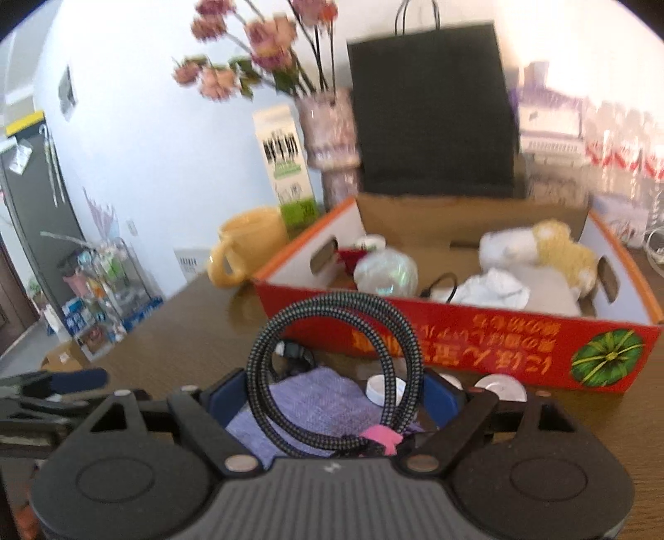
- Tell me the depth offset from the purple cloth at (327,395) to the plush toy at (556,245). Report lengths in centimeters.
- about 4.2 cm
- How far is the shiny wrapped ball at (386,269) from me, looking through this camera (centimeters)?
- about 26.6 cm
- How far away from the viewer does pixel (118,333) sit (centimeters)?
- about 167.6 cm
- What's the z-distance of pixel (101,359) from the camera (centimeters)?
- about 34.2 cm
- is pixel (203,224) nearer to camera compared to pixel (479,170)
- no
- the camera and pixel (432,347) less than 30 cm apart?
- yes
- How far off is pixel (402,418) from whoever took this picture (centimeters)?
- about 11.0 cm
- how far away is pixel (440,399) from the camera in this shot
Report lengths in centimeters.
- about 9.9 cm
